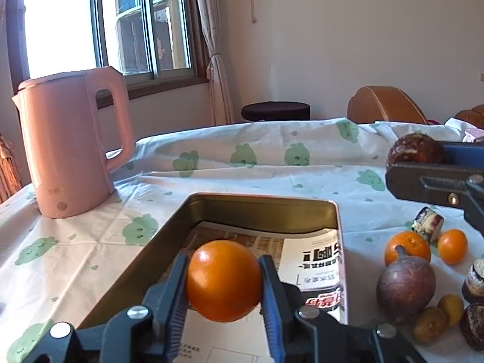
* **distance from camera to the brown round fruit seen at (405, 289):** 133 mm
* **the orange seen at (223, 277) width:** 30 mm
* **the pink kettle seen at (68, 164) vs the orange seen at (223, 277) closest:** the orange
